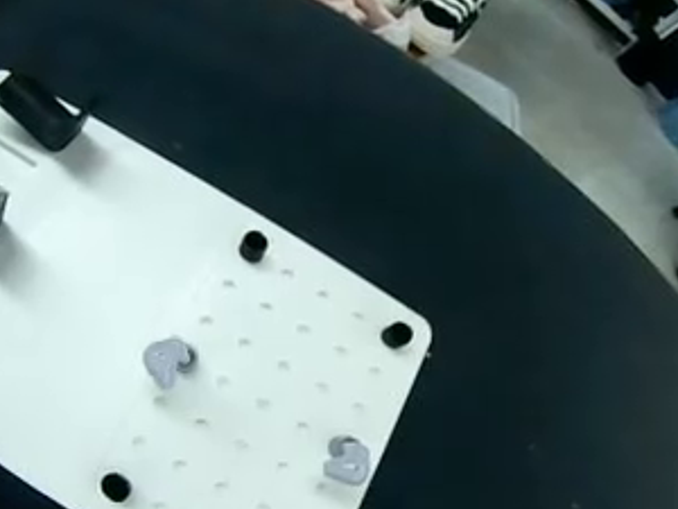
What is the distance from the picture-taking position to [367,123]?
293 millimetres

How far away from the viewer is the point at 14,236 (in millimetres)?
186

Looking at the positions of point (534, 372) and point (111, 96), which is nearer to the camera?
point (111, 96)

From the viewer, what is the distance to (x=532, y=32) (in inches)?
77.70

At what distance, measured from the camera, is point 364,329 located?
0.228 m

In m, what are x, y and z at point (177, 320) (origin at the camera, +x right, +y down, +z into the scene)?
(-0.071, 0.026, 0.199)

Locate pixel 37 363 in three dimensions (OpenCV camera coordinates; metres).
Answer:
(-0.129, 0.038, 0.170)

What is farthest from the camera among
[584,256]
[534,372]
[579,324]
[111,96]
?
[584,256]

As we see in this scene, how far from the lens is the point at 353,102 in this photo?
29.6cm

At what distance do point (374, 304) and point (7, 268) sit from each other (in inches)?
7.02

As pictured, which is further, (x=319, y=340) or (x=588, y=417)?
(x=588, y=417)

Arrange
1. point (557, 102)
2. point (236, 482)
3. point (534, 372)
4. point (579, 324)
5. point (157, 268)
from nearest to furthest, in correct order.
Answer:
point (236, 482), point (157, 268), point (534, 372), point (579, 324), point (557, 102)

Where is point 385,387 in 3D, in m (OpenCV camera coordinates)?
(0.022, 0.063, 0.220)

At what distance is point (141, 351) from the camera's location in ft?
0.616

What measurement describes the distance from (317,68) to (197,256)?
0.157 metres

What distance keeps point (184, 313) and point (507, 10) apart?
231.1cm

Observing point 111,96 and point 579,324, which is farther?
point 579,324

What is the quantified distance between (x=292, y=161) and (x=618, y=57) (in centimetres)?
288.5

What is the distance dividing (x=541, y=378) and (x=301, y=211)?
0.568 ft

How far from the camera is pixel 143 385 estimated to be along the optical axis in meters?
0.182

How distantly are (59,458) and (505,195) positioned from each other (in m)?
0.301

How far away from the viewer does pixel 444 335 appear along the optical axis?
252 millimetres

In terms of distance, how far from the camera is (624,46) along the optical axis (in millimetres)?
2325
